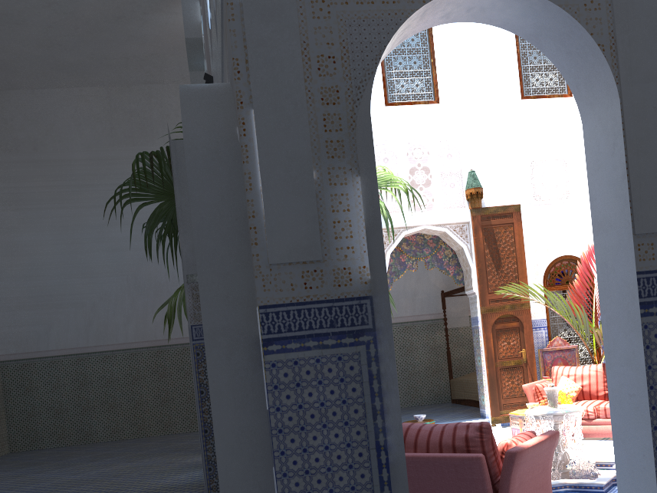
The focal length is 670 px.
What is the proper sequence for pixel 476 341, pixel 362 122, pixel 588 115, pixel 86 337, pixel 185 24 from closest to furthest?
1. pixel 362 122
2. pixel 588 115
3. pixel 185 24
4. pixel 476 341
5. pixel 86 337

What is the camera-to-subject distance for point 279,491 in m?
1.67

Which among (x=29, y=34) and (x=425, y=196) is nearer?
(x=425, y=196)

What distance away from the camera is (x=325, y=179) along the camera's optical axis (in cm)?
183

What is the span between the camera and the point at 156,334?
983 centimetres

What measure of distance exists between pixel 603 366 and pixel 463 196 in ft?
8.24

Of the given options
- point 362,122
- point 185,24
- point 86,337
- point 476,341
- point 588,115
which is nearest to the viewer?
point 362,122

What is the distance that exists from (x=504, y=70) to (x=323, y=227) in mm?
7076

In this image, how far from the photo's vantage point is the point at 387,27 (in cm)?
193

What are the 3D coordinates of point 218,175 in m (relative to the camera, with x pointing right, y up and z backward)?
(-0.30, 0.19, -1.86)

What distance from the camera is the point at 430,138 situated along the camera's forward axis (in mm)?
8007

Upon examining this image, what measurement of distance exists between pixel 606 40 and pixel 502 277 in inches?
234

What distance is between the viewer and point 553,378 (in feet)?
22.3

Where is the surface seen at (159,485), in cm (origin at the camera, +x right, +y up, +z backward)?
(-142, -199, -537)

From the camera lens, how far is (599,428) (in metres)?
6.06

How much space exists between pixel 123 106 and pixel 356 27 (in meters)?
9.08

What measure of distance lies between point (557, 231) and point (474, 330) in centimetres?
152

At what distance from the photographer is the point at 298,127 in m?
1.84

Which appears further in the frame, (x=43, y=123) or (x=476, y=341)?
(x=43, y=123)

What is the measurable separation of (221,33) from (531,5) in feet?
3.08

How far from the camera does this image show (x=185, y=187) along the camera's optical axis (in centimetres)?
408

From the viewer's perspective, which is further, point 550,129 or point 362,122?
point 550,129

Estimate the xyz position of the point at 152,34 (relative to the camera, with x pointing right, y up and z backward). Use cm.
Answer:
(-222, 262, -902)
